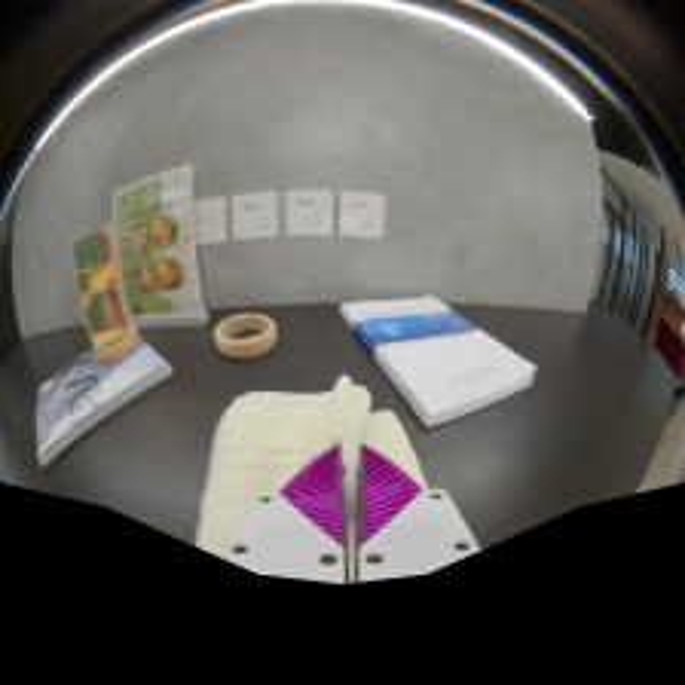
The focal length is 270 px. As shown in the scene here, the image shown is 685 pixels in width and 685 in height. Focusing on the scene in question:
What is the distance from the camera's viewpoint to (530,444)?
23.7 cm

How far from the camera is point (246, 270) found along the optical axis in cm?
49.6

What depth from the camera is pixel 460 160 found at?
0.434 meters

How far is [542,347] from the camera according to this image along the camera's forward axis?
0.440m

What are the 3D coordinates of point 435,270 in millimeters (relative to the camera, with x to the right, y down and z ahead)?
(205, -158, 555)

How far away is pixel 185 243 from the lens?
397mm

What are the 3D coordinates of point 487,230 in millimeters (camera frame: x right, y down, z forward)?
(338, -259, 520)

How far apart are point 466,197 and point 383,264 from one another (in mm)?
250

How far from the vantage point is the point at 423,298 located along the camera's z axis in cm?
55.7

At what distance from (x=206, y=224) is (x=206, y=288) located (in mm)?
135

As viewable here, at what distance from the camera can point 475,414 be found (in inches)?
11.40

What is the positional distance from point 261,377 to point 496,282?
0.592 metres

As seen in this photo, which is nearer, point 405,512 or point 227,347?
point 405,512

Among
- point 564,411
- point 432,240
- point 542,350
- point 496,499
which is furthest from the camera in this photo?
point 432,240

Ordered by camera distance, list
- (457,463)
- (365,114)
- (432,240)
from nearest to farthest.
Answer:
(457,463)
(365,114)
(432,240)

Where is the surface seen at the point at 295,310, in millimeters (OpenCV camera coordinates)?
(-95, -62, 523)

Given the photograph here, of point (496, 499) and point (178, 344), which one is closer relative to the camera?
point (496, 499)

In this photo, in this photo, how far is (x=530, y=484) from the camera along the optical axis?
191mm

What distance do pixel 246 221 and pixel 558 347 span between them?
69.6 centimetres

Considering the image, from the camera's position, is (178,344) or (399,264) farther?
(399,264)

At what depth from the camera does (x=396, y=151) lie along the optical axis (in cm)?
41.9

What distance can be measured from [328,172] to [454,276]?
356 millimetres

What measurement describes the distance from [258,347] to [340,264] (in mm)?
248
